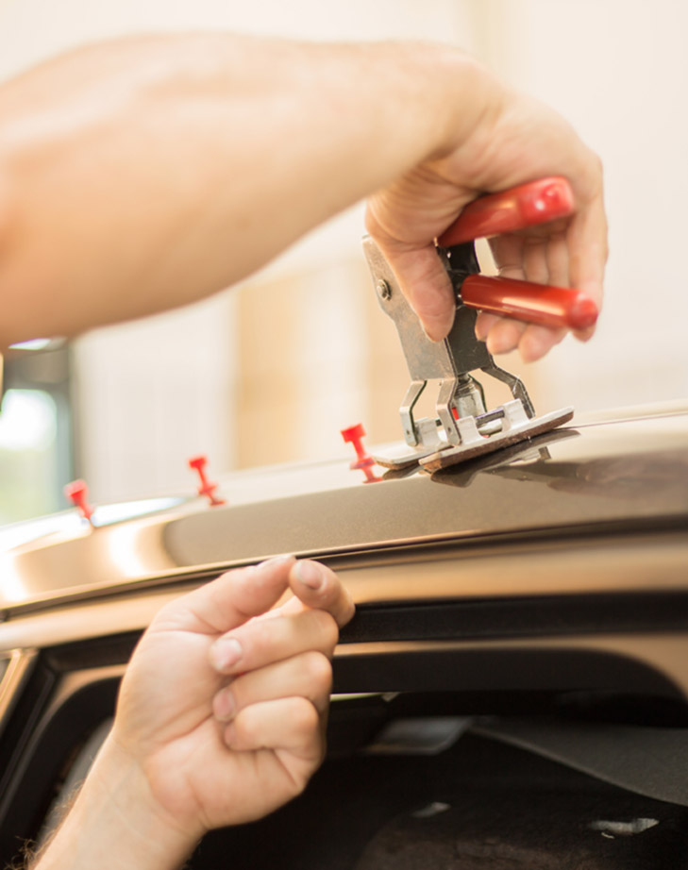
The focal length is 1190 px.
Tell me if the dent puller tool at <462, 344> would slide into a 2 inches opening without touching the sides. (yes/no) No
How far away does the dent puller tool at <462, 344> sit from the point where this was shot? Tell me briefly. Close to 25.3 inches.
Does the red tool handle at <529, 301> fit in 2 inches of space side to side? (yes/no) Yes
